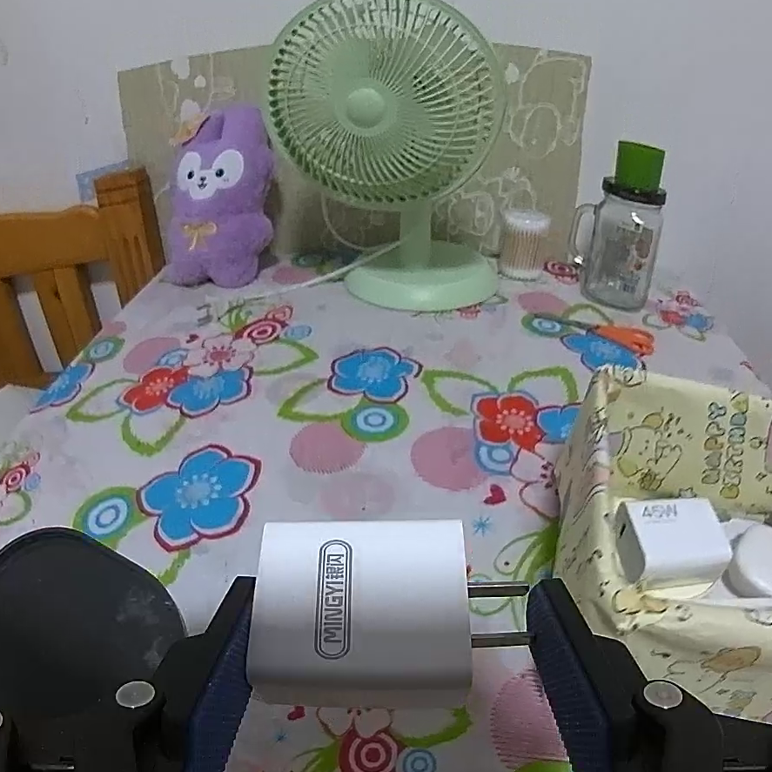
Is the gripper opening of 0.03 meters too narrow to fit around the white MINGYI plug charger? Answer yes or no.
yes

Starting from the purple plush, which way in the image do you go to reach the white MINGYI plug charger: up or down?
down

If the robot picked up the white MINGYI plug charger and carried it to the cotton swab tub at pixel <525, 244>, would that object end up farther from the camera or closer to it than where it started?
farther

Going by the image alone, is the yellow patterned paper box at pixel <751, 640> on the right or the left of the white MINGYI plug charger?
right

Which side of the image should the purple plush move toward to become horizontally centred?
right

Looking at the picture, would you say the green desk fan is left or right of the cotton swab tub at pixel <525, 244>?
left

